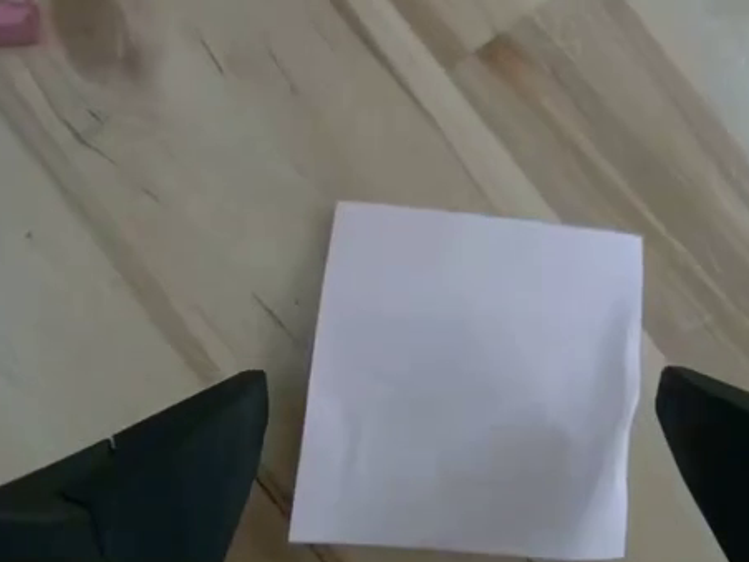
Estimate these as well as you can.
**Question:** The pink binder clip at (5,32) left of the gripper?
**Answer:** yes

**Question:** Looking at the wrist camera feed, what's the up/down separation between the pink binder clip at (5,32) and the gripper's pointing line, in centimeters?
**Answer:** That's 7.1 cm up, gripper frame.

**Question:** The pink binder clip at (5,32) — how far ahead of the fingertips along the approach axis, in centimeters?
**Answer:** Estimated 4.7 cm.

